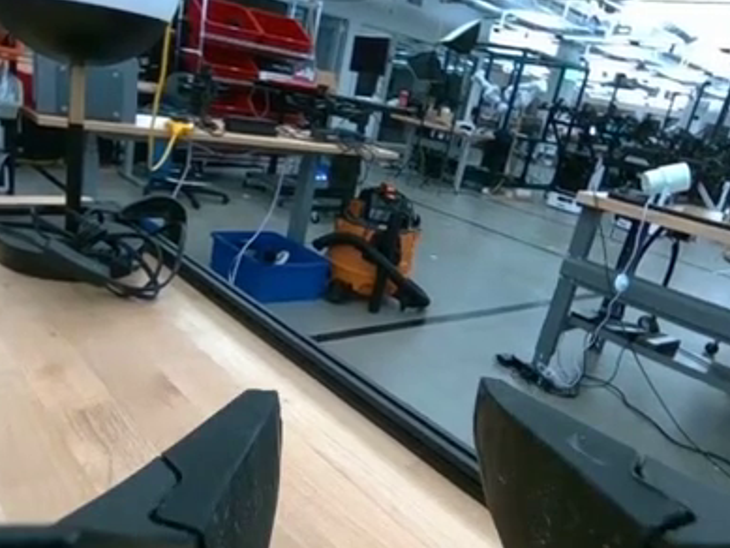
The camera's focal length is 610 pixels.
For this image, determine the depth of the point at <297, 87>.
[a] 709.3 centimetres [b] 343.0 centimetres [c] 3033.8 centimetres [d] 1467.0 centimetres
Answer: [b]
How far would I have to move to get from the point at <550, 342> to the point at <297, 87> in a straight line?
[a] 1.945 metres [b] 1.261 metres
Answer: [a]
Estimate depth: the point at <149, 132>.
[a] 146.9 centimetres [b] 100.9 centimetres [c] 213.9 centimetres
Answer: [c]
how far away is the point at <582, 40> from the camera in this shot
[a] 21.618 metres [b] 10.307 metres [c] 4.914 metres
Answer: [c]
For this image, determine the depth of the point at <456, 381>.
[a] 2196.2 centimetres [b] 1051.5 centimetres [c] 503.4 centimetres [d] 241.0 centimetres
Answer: [d]
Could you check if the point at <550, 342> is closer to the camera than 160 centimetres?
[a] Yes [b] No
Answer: [b]
